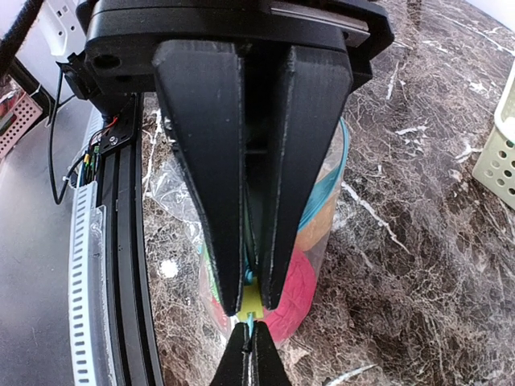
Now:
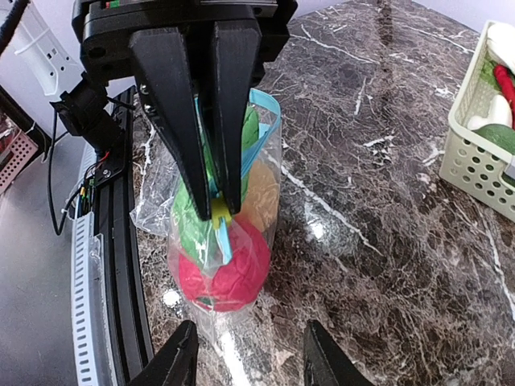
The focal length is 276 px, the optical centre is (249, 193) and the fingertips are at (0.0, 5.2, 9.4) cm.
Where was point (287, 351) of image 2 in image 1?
[302, 350]
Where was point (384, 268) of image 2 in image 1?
[411, 268]
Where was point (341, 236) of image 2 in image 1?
[368, 229]
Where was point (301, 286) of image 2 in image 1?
[322, 280]
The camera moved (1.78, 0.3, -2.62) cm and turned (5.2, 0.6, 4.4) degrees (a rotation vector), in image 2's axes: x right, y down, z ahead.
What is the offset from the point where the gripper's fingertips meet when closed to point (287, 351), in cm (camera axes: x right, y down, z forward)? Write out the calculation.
Same point in image 1: (302, 350)
Lens distortion: too large to triangulate
Depth by eye ≈ 20.7 cm
Right of the camera ≈ 3.2 cm
Down from the camera ≈ 13.5 cm
From the fingertips = (right, down, depth) - fingertips = (3.2, 13.5, 20.7) - (0.0, 5.2, 9.4) = (3.2, 8.3, 11.3) cm
If I closed now, would that point be between the fingertips? no
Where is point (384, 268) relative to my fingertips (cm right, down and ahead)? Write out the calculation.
Same point in image 1: (411, 268)
Lens distortion: too large to triangulate
Depth by eye ≈ 21.9 cm
Right of the camera ≈ 11.9 cm
Down from the camera ≈ 6.7 cm
From the fingertips = (right, down, depth) - fingertips = (11.9, 6.7, 21.9) - (0.0, 5.2, 9.4) = (11.9, 1.5, 12.5) cm
If I closed now, would that point be between the fingertips? no
